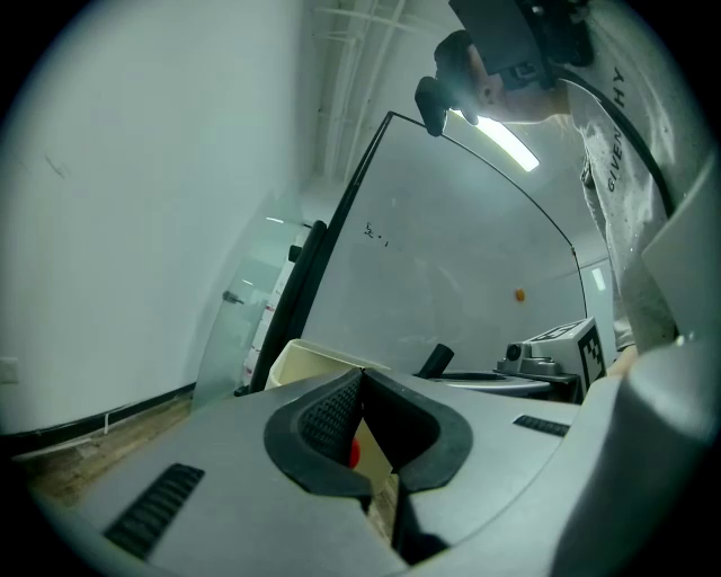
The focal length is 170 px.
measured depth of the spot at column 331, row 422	2.9 in
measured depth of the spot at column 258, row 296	72.9 in
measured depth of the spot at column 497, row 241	14.3 in
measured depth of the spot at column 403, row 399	2.8 in
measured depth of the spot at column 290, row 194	77.4 in
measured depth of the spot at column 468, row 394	2.5 in
